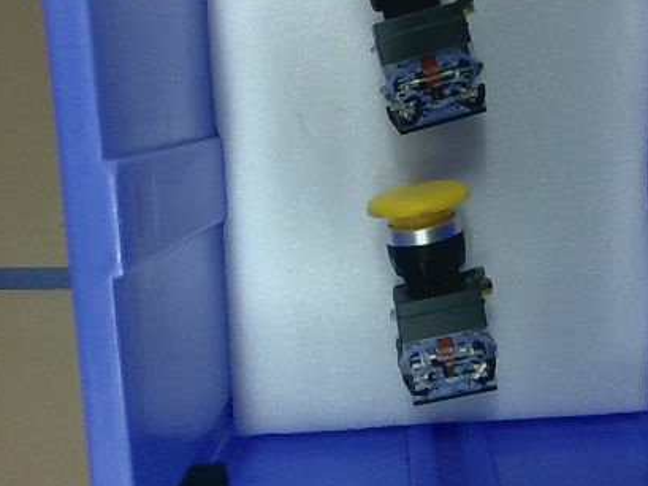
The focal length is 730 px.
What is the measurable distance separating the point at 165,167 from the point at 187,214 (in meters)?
0.025

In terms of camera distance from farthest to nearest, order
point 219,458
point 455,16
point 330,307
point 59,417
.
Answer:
point 59,417 → point 330,307 → point 219,458 → point 455,16

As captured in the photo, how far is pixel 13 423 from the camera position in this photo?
1.136 ft

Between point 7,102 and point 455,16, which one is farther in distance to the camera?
point 7,102

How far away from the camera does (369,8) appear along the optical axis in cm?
28.2

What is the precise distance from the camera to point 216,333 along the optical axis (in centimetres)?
28.8

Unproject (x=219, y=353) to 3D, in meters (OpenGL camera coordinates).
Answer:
(-0.040, -0.043, -0.293)

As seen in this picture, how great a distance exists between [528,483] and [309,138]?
155 millimetres

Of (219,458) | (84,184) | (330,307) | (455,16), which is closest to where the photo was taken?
(84,184)

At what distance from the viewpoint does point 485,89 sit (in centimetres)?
26.3

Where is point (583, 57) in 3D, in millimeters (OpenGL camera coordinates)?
(102, 73, -278)

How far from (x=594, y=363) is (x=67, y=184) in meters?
0.213

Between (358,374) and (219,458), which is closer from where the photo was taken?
(219,458)

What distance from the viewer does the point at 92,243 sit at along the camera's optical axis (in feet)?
0.644

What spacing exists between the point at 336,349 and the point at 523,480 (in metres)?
0.090

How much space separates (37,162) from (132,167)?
13.7 centimetres

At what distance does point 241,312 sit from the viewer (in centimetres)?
30.6

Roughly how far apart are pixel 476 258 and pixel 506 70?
0.252 ft

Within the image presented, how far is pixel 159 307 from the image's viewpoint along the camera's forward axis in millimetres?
229

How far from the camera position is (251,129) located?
295 mm

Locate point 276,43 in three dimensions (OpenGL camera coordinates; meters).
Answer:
(-0.018, 0.078, -0.288)

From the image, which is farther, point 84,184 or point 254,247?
point 254,247

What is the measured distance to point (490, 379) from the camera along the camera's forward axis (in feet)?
0.891
